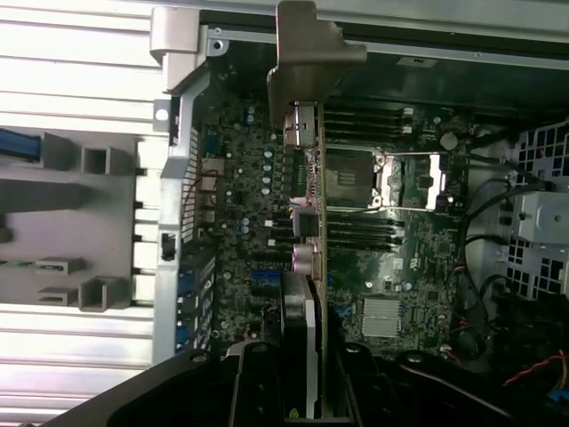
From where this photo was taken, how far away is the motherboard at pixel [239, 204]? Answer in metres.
The camera is 0.394 metres from the motherboard at pixel [239, 204].
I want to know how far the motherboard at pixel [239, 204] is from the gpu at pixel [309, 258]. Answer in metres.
The distance is about 0.259 metres.
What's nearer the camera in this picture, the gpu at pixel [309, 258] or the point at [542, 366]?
The gpu at pixel [309, 258], by the look of it.
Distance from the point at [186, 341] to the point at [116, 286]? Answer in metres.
Somewhere around 0.154 metres.
